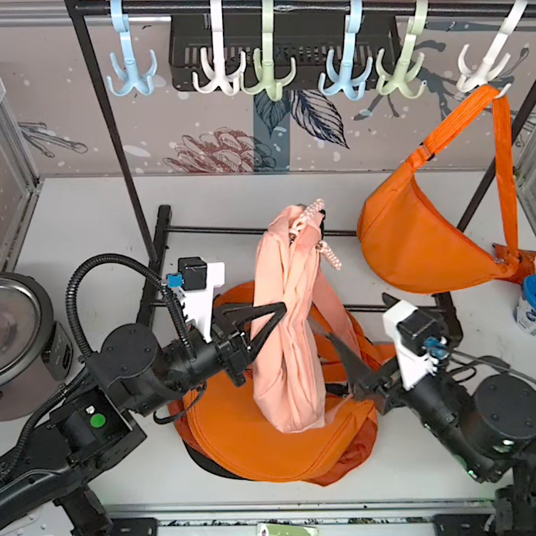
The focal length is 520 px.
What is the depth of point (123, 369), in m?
0.499
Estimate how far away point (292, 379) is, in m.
0.624
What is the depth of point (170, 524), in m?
0.776
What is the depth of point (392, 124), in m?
1.172
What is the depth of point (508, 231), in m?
0.863
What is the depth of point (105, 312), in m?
1.001
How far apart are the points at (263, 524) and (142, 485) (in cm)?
19.6
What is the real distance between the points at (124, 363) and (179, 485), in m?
0.419
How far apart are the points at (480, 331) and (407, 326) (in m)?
0.566
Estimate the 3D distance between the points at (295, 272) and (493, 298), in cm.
56.9
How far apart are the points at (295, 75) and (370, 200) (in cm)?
26.9
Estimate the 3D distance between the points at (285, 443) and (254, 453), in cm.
4.8
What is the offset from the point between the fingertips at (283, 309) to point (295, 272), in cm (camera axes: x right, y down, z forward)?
1.4, -4.7, -0.2
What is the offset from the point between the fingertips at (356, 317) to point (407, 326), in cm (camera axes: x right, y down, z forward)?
2.2, -1.6, -12.9
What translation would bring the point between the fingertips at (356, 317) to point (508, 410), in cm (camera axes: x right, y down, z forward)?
9.4, 4.6, -17.8
